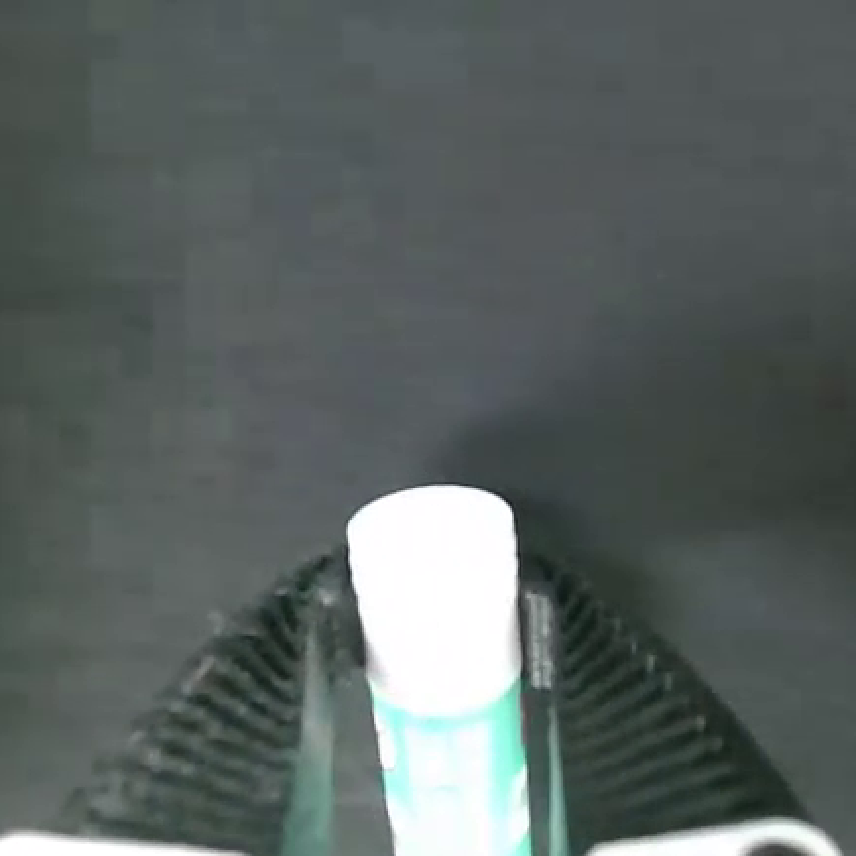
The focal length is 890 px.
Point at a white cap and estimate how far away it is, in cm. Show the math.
Position in the image: (431, 546)
Edges: (430, 486), (439, 712)
Span in pixels = √((439 − 430)² + (712 − 486)²) = 226 px
Physical span ≈ 3.1 cm
Depth = focal length × physical span ÷ span in pixels = 890 × 3.1 ÷ 226 = 12.2 cm
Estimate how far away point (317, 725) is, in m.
0.10
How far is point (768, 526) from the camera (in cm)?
13.4
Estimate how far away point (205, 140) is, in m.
0.11
